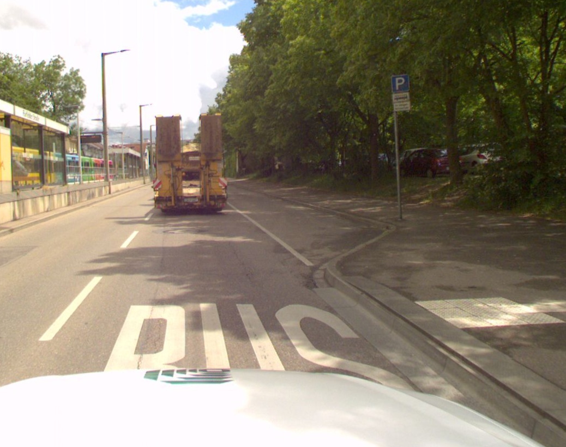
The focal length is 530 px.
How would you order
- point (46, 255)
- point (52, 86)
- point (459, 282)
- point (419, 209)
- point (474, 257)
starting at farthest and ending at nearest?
point (52, 86)
point (419, 209)
point (46, 255)
point (474, 257)
point (459, 282)

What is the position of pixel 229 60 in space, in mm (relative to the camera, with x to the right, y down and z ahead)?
(-4255, -12243, 39366)

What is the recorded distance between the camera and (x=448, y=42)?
11.9 meters

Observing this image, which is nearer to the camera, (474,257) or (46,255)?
(474,257)

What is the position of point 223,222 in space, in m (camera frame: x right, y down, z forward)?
(-1.85, -0.03, 15.63)

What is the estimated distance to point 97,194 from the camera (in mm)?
28940

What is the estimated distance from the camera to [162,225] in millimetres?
14822

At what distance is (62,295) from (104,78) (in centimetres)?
3007

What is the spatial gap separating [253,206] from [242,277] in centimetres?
1435

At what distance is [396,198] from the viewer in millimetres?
21266

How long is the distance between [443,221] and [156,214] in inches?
381

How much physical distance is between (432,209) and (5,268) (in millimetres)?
12270

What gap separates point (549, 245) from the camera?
9.25 m

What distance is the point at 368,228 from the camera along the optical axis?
45.7ft

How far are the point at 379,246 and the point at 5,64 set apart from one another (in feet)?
202

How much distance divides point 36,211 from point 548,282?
15.4 meters

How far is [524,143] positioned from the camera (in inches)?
628

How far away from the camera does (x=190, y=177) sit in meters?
29.4

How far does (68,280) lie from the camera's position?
291 inches

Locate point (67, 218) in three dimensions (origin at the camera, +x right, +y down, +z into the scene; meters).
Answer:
(-7.25, -0.11, 16.72)

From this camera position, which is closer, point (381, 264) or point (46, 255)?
point (381, 264)

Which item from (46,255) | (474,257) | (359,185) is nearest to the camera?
(474,257)

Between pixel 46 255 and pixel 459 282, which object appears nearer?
pixel 459 282
